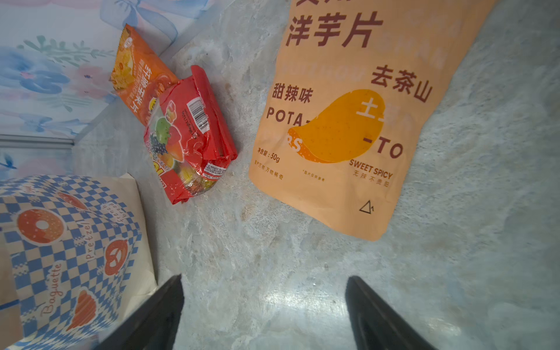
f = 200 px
If the red packet at (187, 136) slid straight toward the gripper, which way would it move across this image, left or right?
Options: left | right
Answer:
right
Turn the image a quarter turn counterclockwise. Which of the orange packet at (139, 79) or the red packet at (187, 136) would then be further left?
Options: the orange packet | the red packet
Answer:
the orange packet
In standard image coordinates, where y grows downward, which of the orange packet at (139, 79) or the red packet at (187, 136) has the smaller y value?
Options: the red packet | the orange packet
Answer:
the orange packet
Should the operator aim the camera further right or left to frame the orange packet at (139, 79) in the middle?
Options: right | left
Answer:
left
